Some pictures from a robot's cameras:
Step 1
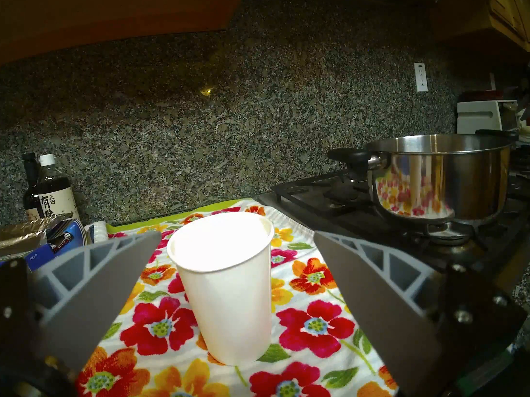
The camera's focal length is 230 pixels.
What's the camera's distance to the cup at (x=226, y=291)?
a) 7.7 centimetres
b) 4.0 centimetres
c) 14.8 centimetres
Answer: c
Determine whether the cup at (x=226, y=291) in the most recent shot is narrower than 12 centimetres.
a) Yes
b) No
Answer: a
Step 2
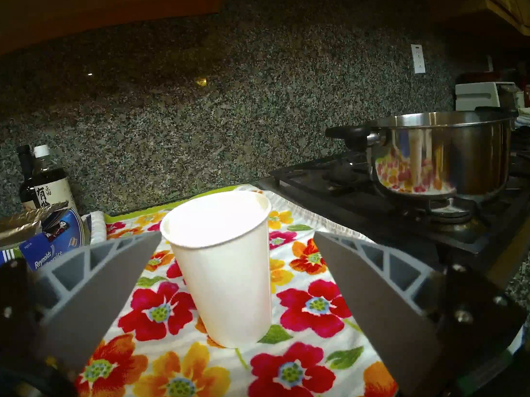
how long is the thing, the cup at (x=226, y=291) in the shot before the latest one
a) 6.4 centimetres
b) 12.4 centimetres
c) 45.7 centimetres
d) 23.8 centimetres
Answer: b
